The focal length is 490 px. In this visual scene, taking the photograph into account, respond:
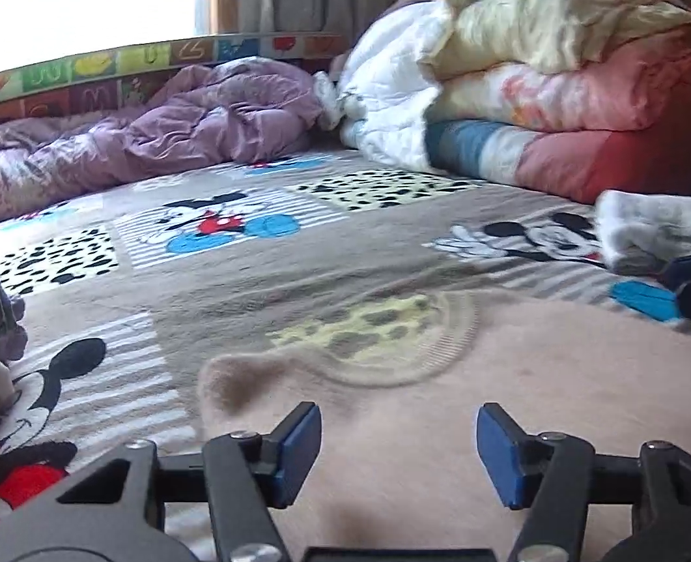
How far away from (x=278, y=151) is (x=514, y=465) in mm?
1317

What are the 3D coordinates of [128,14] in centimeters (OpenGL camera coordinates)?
(-81.1, 96.3, -145.0)

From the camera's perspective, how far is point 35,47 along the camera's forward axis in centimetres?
129.3

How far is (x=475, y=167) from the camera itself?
35.28 inches

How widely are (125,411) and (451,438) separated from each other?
216mm

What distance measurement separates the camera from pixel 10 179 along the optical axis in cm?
105.4

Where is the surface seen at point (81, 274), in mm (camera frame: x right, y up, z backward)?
(-349, 12, -573)

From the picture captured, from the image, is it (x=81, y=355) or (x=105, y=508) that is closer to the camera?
(x=105, y=508)

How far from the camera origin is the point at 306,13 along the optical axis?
1.68 meters

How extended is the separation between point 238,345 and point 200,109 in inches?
49.44

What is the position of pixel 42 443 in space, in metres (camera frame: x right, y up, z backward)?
(-0.204, -0.103, -0.264)

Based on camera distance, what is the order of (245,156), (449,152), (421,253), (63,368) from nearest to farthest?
1. (63,368)
2. (421,253)
3. (449,152)
4. (245,156)

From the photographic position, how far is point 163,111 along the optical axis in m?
1.37

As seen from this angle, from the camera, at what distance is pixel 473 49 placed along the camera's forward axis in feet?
2.86

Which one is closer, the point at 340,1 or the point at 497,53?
the point at 497,53

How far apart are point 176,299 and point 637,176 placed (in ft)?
2.15

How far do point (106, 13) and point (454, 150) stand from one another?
137.6 centimetres

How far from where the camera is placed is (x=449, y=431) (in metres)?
0.22

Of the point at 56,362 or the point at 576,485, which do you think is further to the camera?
the point at 56,362

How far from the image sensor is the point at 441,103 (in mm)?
965

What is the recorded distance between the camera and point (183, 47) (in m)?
1.51

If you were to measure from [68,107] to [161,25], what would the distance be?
463 millimetres

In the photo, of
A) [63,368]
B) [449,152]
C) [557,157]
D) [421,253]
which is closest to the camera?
[63,368]
